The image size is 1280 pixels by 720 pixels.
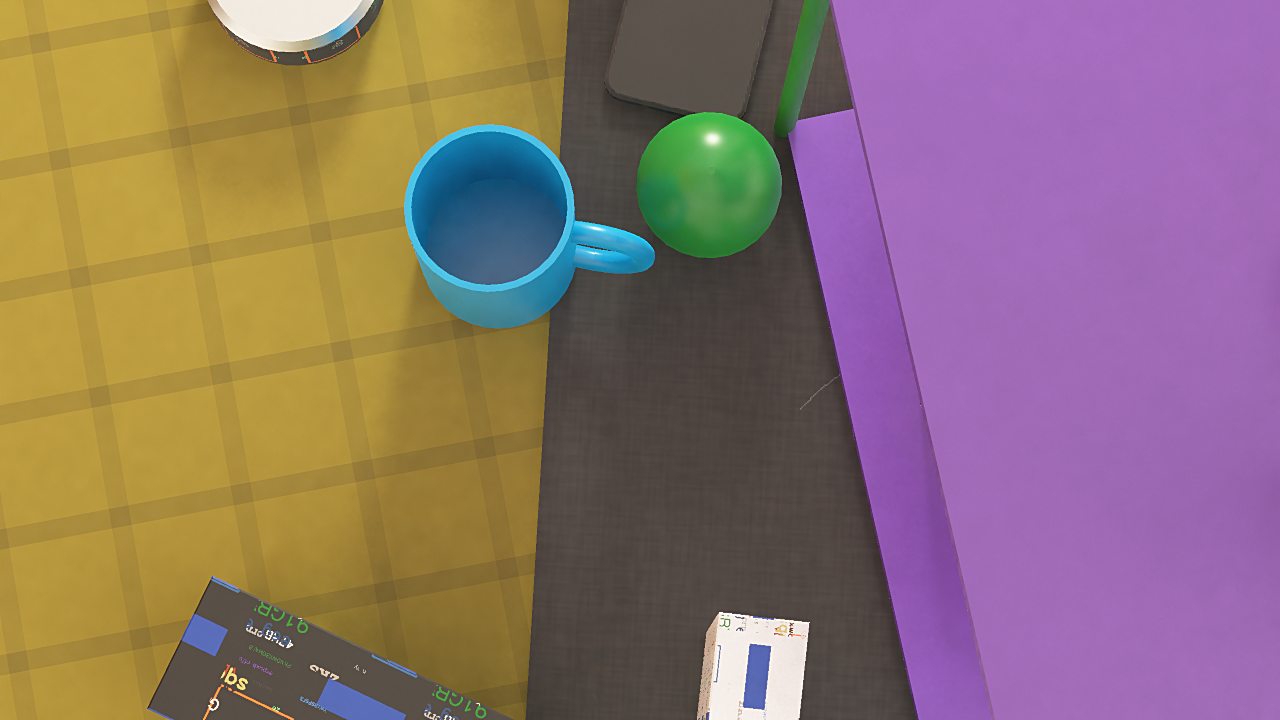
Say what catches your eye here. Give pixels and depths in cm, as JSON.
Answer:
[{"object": "ball", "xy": [709, 185], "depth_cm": 134.4}]

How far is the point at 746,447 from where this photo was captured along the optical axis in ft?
4.58

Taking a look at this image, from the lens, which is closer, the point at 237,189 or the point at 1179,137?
the point at 1179,137

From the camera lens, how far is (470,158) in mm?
1354

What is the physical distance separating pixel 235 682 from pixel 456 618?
0.454 feet

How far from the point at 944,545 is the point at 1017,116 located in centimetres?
30.4

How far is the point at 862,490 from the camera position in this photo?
54.81 inches

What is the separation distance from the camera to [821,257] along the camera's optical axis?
1.40m

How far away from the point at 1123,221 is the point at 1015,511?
4.60 inches

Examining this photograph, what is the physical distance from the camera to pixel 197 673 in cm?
128.0

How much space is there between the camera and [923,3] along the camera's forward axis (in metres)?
1.14

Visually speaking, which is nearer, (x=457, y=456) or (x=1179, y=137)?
(x=1179, y=137)

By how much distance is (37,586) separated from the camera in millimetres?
1385

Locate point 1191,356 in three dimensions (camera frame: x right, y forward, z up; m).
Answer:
(0.205, 1.121, 0.001)

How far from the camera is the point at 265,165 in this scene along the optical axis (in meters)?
1.41

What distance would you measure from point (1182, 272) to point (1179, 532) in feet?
0.32

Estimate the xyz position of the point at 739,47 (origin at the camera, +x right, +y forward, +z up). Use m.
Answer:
(0.047, 1.412, 0.147)
